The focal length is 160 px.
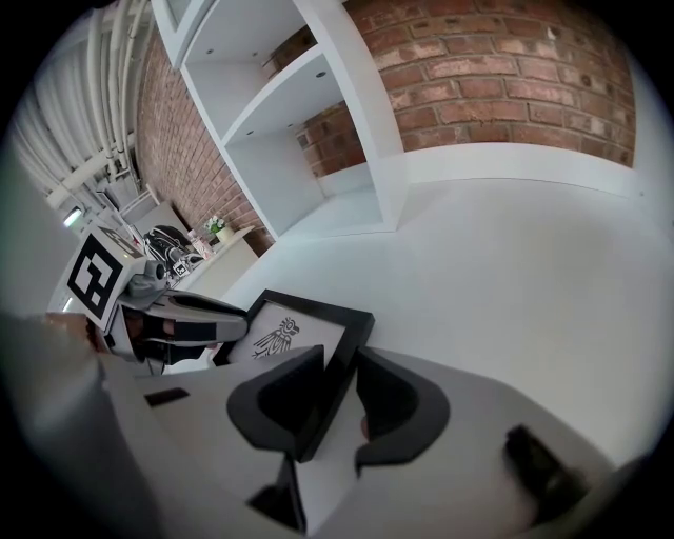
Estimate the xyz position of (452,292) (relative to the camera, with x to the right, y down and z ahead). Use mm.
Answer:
(102, 22, 124)

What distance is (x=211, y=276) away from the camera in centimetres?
71.4

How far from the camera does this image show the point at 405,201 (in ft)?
0.936

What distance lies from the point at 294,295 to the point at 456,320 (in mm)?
179

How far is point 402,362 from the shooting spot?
7.8cm

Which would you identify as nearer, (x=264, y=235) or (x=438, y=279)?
(x=438, y=279)

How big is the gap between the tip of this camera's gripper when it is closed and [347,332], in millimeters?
20

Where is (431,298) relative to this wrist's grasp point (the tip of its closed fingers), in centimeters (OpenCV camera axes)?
(9.0, -2.5, 2.2)

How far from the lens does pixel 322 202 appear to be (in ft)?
1.492

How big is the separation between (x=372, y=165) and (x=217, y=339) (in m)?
0.255

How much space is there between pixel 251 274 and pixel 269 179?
0.726 ft

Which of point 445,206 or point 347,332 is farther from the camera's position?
point 445,206

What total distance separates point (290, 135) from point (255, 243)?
90.5 centimetres

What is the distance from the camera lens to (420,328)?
113 millimetres

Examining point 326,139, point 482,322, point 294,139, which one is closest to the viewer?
point 482,322

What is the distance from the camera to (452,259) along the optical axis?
0.488ft

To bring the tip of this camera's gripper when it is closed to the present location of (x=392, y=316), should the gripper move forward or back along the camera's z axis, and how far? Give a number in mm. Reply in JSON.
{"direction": "forward", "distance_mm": 25}

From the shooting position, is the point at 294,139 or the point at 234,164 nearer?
the point at 234,164

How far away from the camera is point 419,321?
118mm

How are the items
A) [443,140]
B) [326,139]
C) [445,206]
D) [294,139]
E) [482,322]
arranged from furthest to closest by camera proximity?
[326,139] → [294,139] → [443,140] → [445,206] → [482,322]

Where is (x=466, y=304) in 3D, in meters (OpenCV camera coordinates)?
(0.106, 0.031, 0.110)

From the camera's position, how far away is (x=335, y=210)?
0.356 m

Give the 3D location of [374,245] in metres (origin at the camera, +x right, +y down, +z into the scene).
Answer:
(0.050, -0.030, 0.217)

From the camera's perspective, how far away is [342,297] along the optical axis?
169mm

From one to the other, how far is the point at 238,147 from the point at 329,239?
27.8 cm

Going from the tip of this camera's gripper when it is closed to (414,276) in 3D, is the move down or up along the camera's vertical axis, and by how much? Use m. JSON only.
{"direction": "up", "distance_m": 0.044}

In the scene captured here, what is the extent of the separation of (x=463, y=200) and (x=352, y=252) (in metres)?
0.217
